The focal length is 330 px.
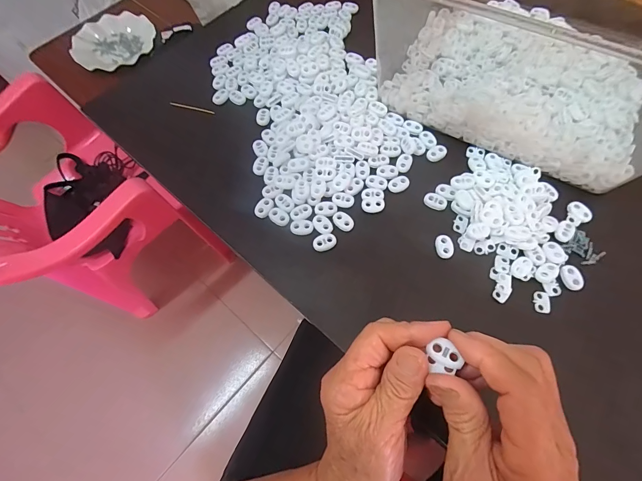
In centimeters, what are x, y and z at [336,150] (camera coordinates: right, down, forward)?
(1.7, -9.7, 35.5)

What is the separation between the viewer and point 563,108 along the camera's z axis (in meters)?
0.350

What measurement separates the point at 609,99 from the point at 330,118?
30.0 centimetres

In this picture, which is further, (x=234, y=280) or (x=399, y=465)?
(x=234, y=280)

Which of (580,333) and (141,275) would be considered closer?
(580,333)

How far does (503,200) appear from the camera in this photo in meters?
0.312

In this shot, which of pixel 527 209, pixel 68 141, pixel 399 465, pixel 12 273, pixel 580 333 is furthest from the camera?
pixel 68 141

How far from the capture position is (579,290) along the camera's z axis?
0.944ft

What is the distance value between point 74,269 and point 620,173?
1.116 m

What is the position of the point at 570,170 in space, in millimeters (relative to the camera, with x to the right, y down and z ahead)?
(247, -69, 324)

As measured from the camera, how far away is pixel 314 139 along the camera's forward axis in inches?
13.94

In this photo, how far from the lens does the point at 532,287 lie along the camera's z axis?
0.961ft

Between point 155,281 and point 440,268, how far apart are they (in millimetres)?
1034

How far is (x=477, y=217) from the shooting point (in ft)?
1.007

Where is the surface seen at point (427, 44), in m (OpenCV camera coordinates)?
(0.131, -0.242, 0.406)

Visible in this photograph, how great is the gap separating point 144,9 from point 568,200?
98.7 cm

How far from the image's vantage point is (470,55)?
0.393 m

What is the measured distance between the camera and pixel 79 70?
2.417 ft

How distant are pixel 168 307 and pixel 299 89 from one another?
98.6 cm

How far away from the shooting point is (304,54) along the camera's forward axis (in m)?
0.400

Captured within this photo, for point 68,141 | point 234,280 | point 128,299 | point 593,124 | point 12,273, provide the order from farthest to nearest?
1. point 234,280
2. point 128,299
3. point 68,141
4. point 12,273
5. point 593,124

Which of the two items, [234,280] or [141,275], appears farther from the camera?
[234,280]
